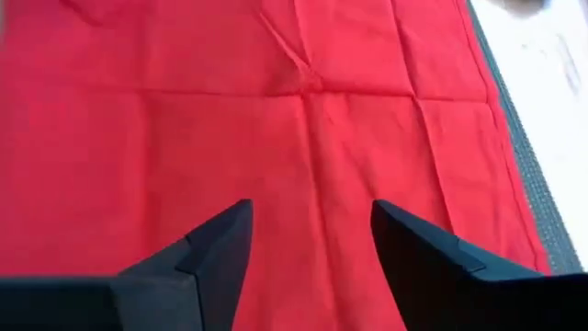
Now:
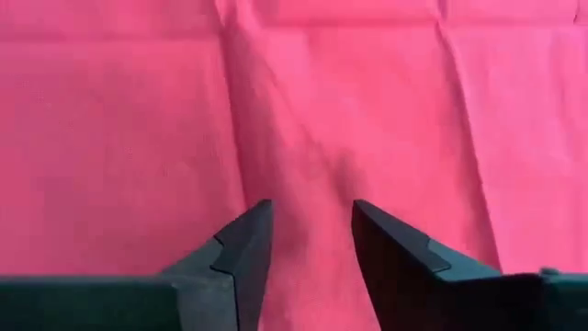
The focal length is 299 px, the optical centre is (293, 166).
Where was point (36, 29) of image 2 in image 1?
[288, 111]
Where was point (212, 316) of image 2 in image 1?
on the gripper
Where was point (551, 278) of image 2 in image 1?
on the gripper
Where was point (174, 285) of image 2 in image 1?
on the gripper
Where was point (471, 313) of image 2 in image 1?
on the gripper
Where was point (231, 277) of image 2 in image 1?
on the gripper
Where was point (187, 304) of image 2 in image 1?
on the gripper
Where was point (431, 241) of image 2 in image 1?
on the gripper
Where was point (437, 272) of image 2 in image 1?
on the gripper
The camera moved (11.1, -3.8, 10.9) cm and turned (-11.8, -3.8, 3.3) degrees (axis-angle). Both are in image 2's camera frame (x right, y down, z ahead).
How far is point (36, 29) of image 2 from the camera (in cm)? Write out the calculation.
Match in image 1: (288, 111)
Lens distortion: small
With the camera's turn undone = (288, 111) rotated by (11.8, 3.8, -3.3) degrees = (303, 44)
Parallax in x = 303 - 36 = 267 px
Pixels from centre = 303 - 293 = 10 px
Depth = (focal length × move right - pixels from centre × move ahead) / parallax = (299 × 11.1 - 10 × 10.9) / 267 = (3318.9 - 109) / 267 = 3209.9 / 267 = 12.0 cm
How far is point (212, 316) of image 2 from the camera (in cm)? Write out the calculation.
Match in image 1: it moves with the camera, so can't triangulate
Depth by eye ≈ 4.8 cm
